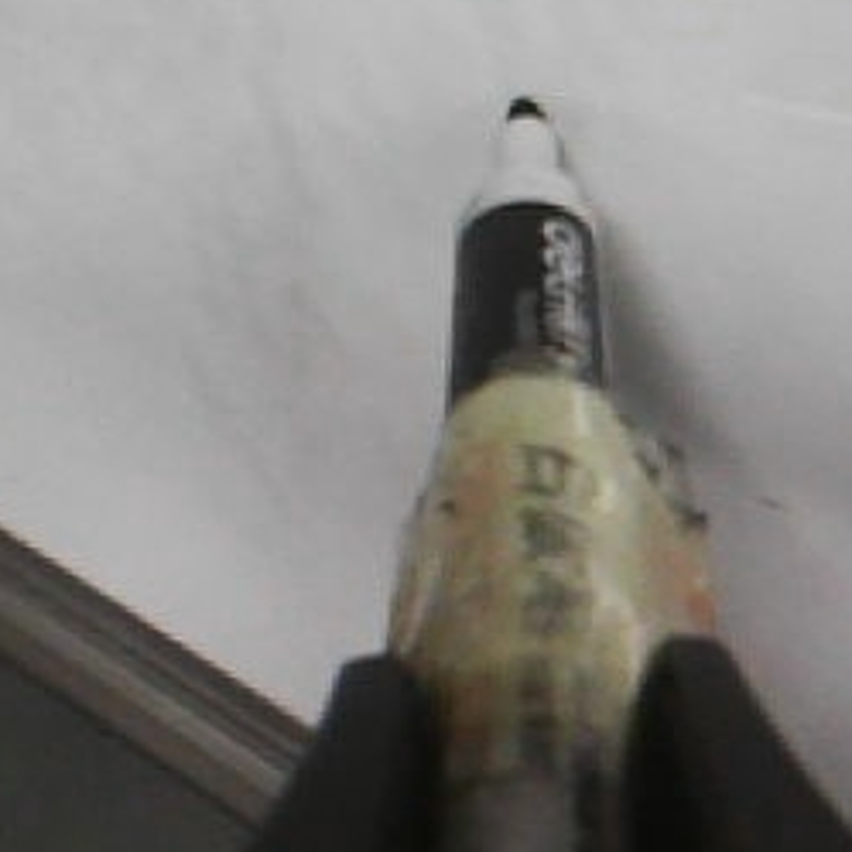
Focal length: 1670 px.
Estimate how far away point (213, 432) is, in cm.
22.9
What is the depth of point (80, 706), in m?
0.257
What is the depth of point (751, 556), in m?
0.192
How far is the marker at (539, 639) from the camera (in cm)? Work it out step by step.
Real size ≈ 1.8 cm
Edge pixels: (391, 639), (658, 639)
Size in the image = 658 − 391 = 267 px
Distance from the camera = focal length × real size / size in the image = 1670 × 1.8 / 267 = 11.3 cm
